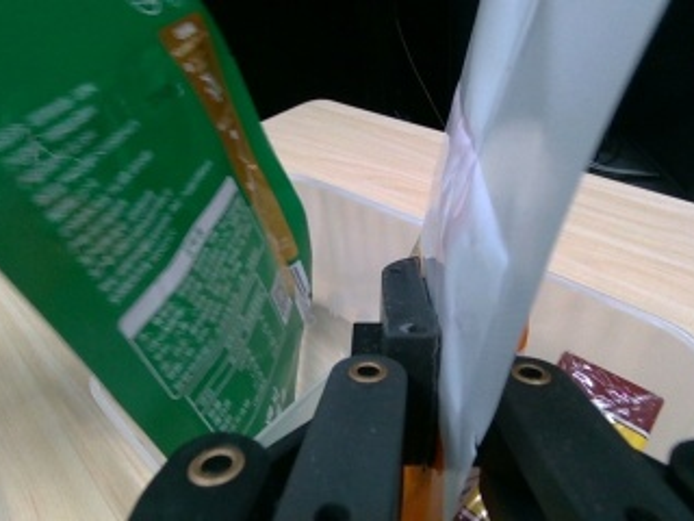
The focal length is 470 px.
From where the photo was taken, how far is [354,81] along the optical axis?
1326 millimetres

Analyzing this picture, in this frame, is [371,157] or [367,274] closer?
[367,274]

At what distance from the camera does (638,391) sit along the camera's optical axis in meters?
0.164

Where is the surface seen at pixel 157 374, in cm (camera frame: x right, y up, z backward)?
(-4.9, -2.9, -12.4)

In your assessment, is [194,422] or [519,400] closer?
[519,400]

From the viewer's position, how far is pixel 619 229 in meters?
0.337

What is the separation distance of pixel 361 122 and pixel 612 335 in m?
0.419

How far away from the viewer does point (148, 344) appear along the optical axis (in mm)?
121

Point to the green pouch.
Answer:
[148,205]

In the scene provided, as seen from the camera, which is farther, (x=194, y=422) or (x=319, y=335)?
(x=319, y=335)

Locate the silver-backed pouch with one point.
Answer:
[506, 185]

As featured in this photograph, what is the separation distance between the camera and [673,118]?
49.18 inches

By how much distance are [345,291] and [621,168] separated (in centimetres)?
155.9

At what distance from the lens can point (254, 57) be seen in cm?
108.1

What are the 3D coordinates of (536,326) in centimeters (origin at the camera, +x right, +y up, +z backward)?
(8.0, -2.8, -19.4)

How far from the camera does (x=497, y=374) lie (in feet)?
0.203

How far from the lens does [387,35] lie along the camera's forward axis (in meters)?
1.263

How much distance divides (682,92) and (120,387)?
1.517 metres

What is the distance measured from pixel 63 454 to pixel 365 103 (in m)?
1.284
